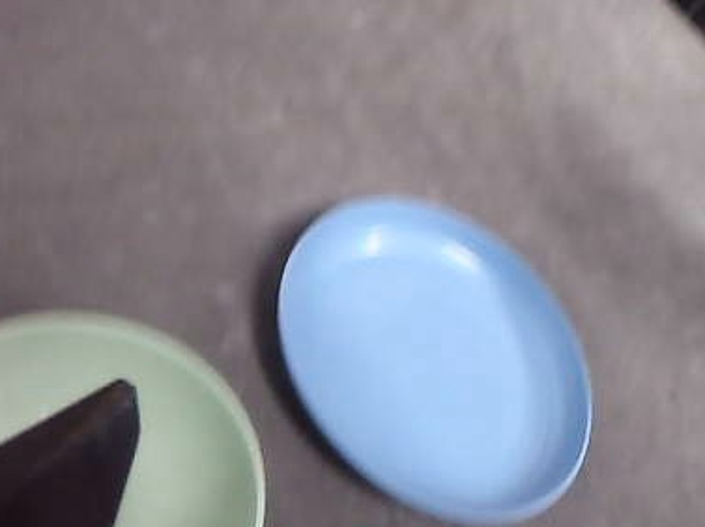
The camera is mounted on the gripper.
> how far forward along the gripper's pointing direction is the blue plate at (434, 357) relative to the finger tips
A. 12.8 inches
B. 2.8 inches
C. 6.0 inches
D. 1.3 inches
A
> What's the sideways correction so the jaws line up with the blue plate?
0.5 inches left
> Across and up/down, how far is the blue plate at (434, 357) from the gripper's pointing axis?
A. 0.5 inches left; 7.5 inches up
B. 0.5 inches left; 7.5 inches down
B
